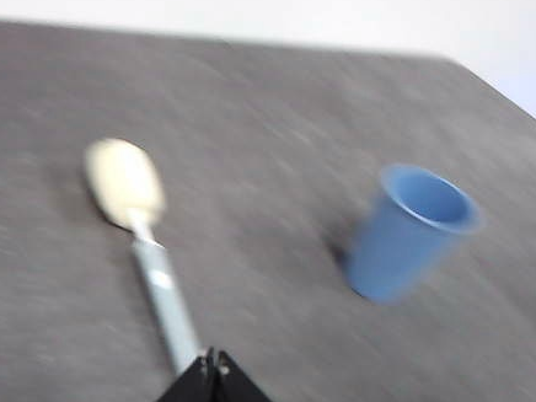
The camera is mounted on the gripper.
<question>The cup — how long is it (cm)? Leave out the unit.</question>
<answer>12.0</answer>
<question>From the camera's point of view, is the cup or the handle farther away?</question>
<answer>cup</answer>
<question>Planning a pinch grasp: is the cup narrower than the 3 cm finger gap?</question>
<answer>No.</answer>
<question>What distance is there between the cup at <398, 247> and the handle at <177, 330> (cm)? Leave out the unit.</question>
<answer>20.2</answer>
